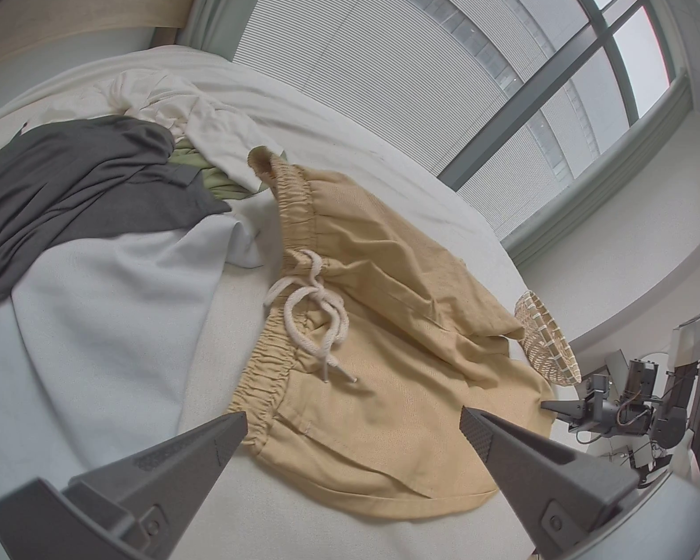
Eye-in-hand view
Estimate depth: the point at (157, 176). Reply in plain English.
Relative to the camera, the point at (157, 176) sits at a depth of 5.8 inches.
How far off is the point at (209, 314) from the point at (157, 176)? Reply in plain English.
The distance of the point at (157, 176) from the point at (209, 314) is about 5.0 inches.
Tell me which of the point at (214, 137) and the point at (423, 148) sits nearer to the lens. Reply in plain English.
The point at (214, 137) and the point at (423, 148) differ in depth, and the closer of them is the point at (214, 137).
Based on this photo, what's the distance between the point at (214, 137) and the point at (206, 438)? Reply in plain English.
As the crow flies, the point at (214, 137) to the point at (206, 438) is 11.9 inches.
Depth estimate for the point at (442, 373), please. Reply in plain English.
From the lens, the point at (442, 373) is about 9.0 inches away.
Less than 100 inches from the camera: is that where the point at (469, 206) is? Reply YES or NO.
YES
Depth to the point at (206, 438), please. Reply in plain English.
The distance from the camera to the point at (206, 438) comes out to 2.2 inches.
